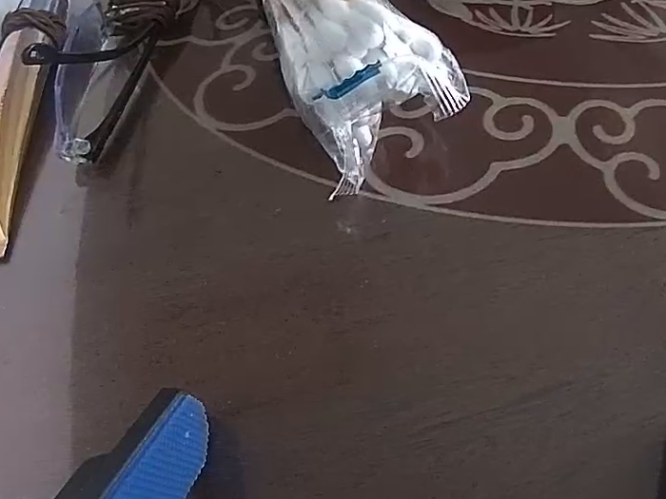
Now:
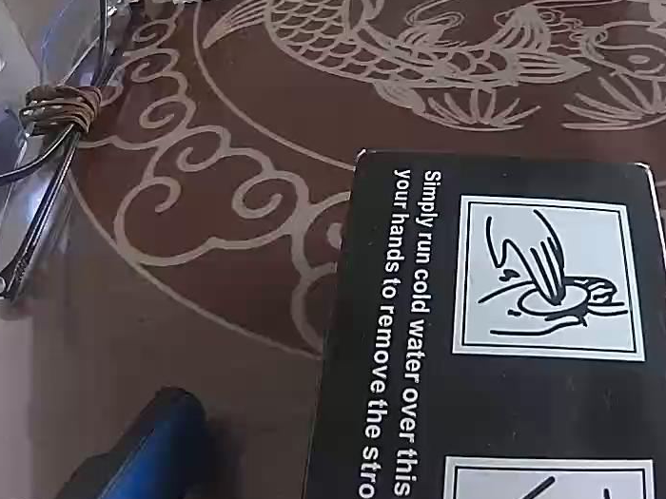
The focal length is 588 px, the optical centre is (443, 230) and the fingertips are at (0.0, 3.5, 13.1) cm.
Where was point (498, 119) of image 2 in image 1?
[534, 28]
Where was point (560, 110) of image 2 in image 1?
[588, 25]
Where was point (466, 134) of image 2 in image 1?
[507, 38]
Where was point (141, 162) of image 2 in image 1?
[218, 54]
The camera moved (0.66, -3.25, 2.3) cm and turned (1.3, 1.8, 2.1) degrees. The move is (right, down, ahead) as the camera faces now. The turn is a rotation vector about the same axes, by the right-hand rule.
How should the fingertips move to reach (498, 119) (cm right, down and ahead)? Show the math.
Match in image 1: (534, 28)
Lens distortion: too large to triangulate
Depth ≈ 16.7 cm
Right of the camera = (x - centre x) × depth / focal length = (498 - 443) × 16.7 / 588 = 1.6 cm
Down from the camera = (y - centre y) × depth / focal length = (119 - 230) × 16.7 / 588 = -3.2 cm
Offset = (right, down, depth) - fingertips = (1.6, -3.2, 16.7) - (0.0, 3.5, 13.1) = (1.6, -6.7, 3.6) cm
Would closing now pinch that exact spot? no
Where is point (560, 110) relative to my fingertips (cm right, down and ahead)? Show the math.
Match in image 1: (588, 25)
Lens distortion: too large to triangulate
Depth ≈ 16.9 cm
Right of the camera = (x - centre x) × depth / focal length = (560 - 443) × 16.9 / 588 = 3.4 cm
Down from the camera = (y - centre y) × depth / focal length = (110 - 230) × 16.9 / 588 = -3.4 cm
Offset = (right, down, depth) - fingertips = (3.4, -3.4, 16.9) - (0.0, 3.5, 13.1) = (3.4, -6.9, 3.8) cm
Would closing now pinch that exact spot? no
